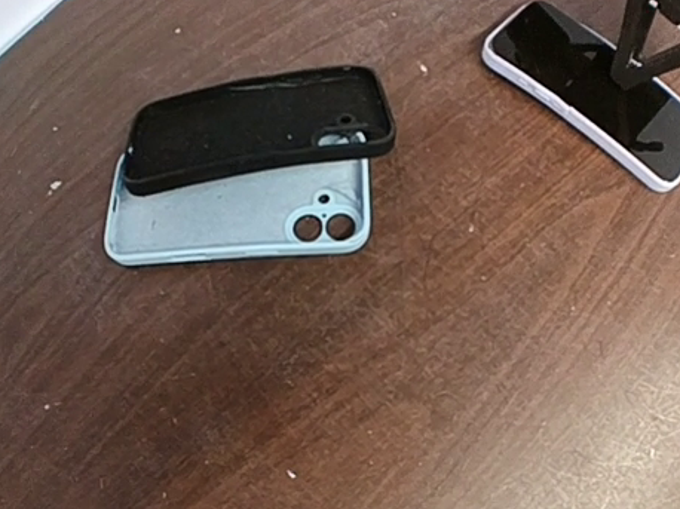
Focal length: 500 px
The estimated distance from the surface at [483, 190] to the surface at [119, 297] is 21.6 centimeters.
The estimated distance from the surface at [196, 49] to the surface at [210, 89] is 5.7 centimeters.
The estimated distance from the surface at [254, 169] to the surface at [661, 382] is 25.0 centimeters.
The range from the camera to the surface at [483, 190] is 27.3 centimeters.
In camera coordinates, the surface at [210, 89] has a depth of 29.1 centimeters.
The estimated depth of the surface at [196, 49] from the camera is 32.3 centimeters.
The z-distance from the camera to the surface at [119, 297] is 26.9 centimeters.
